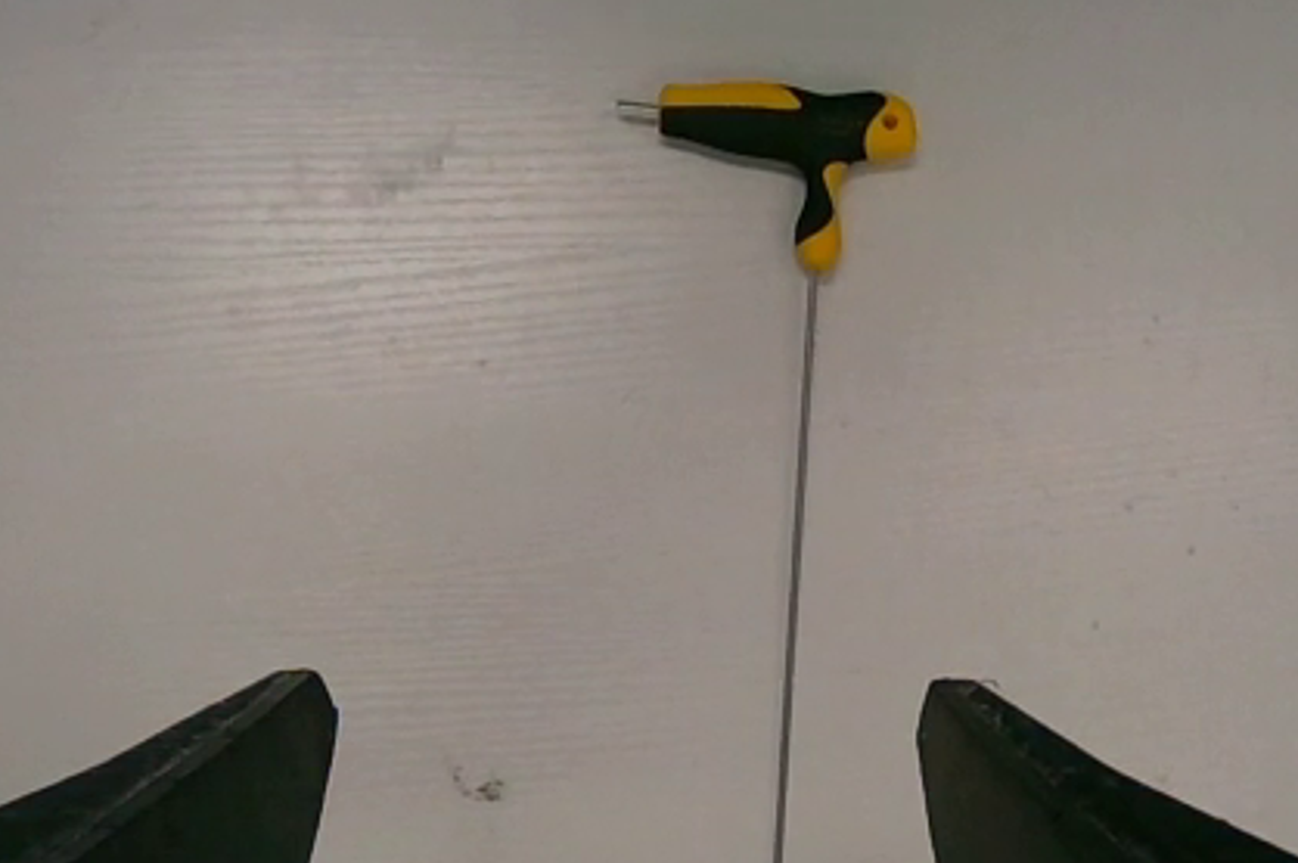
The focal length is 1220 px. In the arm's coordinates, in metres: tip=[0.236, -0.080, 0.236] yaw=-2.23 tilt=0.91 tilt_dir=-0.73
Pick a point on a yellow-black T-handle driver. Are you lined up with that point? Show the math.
Yellow-black T-handle driver: at (765, 122)
Where the gripper would land if it went straight down: (584, 637)
Error right in the picture ≈ 0.051 m
Error up in the picture ≈ 0.152 m
Picture right, in the arm's axes = (cos(yaw), sin(yaw)) = (cos(-2.23), sin(-2.23)) = (-0.612, -0.790)
Picture up, in the arm's axes = (-sin(yaw), cos(yaw)) = (0.790, -0.612)
Move = error right * picture right + error up * picture up = 0.051 * (-0.612, -0.790) + 0.152 * (0.790, -0.612) = (0.089, -0.133) m
New position = tip + move = (0.236, -0.080) + (0.089, -0.133) = (0.325, -0.213) m
Length of the move = sqrt(0.089^2 + (-0.133)^2) = 0.160 m
Lined up (within 0.02 m)? 0.160 >= 0.02, so no
